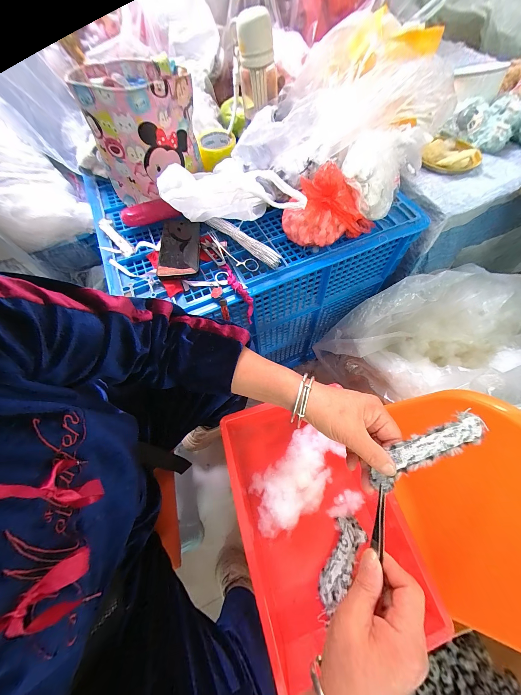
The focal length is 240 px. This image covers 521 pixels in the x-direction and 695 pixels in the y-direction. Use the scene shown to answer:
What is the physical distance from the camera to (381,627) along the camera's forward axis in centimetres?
20.9

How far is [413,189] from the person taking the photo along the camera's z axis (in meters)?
0.550

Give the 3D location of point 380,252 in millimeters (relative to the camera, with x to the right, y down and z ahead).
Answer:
(265, -210, 530)

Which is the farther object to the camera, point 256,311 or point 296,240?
point 256,311

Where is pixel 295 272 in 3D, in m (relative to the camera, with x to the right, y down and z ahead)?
(0.066, -0.144, 0.461)

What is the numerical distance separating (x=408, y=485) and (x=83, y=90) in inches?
34.10

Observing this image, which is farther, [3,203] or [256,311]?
[3,203]

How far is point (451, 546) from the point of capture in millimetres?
357

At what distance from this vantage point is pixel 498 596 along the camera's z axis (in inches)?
11.86

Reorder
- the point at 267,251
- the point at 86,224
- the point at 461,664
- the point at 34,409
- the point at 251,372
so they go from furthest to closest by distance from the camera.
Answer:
1. the point at 86,224
2. the point at 461,664
3. the point at 267,251
4. the point at 251,372
5. the point at 34,409

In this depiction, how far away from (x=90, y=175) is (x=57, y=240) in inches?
11.55

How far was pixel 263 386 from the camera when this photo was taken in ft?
0.992

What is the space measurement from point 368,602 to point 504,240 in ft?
3.005

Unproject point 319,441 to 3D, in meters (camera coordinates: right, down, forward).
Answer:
(0.110, 0.175, 0.450)

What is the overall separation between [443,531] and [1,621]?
0.512 metres

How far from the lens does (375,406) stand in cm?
26.7

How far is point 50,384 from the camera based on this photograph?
226mm

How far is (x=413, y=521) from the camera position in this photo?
1.327 ft

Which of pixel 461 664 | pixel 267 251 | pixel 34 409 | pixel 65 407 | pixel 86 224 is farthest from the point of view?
pixel 86 224

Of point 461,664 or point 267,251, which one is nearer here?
point 267,251

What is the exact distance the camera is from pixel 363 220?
0.461m

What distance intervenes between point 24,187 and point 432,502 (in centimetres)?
115.2

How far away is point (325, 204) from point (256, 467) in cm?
53.4
